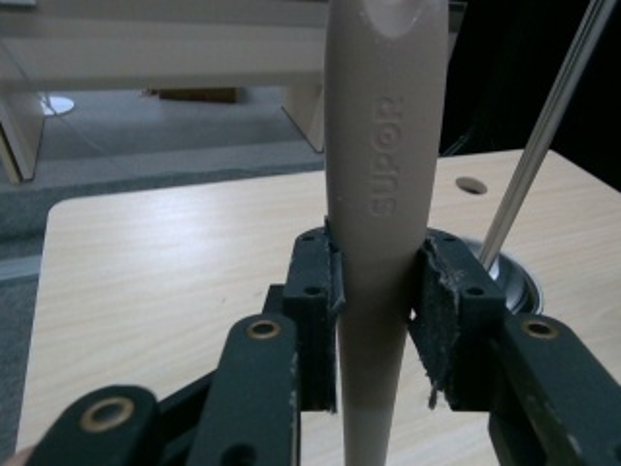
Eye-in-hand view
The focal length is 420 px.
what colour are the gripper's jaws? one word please black
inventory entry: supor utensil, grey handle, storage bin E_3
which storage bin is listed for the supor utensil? the supor utensil is listed under storage bin E_3.
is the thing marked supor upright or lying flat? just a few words held upright
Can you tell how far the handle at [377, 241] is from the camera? 3.7in
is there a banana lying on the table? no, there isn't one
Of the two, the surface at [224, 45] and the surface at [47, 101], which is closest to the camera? The surface at [224, 45]
